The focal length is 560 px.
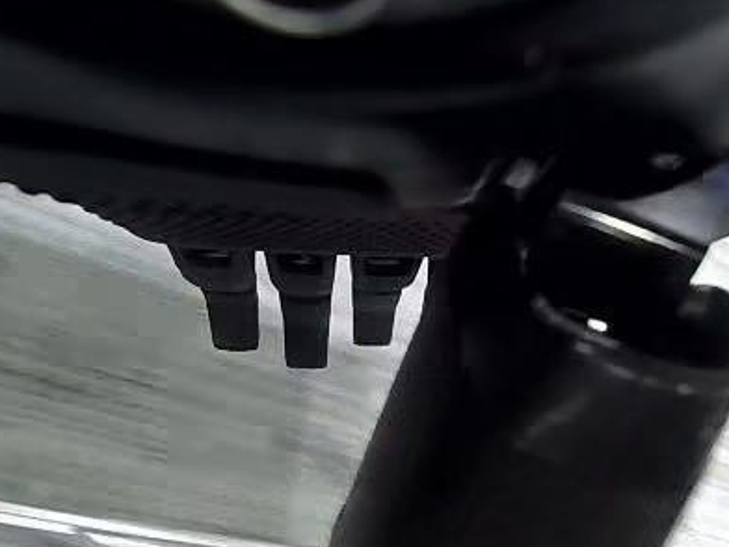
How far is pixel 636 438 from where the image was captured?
0.182 feet

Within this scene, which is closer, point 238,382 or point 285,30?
point 285,30

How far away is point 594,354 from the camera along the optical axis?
0.054 metres

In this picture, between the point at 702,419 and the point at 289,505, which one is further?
the point at 289,505

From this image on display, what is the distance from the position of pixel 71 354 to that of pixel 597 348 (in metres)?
0.646

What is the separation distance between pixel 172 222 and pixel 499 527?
2.19 inches

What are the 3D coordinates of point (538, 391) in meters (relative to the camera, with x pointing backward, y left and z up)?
(-0.055, -0.017, -0.012)

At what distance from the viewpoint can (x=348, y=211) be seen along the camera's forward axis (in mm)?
70

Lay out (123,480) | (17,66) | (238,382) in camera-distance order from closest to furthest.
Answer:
(17,66) → (123,480) → (238,382)

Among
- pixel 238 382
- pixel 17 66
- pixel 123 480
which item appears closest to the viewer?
pixel 17 66

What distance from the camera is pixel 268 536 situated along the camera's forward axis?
1.866 ft

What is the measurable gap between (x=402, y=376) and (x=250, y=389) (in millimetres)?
622

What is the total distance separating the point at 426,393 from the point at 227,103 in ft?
0.121

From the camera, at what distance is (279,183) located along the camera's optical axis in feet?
0.216

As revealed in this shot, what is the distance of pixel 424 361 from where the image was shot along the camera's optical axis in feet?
0.221

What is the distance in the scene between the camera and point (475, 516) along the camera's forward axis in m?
0.059

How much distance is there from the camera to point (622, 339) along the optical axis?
61mm

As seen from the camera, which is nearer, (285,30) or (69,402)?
(285,30)

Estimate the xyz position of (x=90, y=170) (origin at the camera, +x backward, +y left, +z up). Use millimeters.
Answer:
(-64, 30, 11)

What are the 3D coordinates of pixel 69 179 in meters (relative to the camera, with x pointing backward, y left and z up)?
(-0.066, 0.033, 0.010)

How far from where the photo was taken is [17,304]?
0.610m

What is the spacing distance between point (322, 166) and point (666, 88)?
36 mm
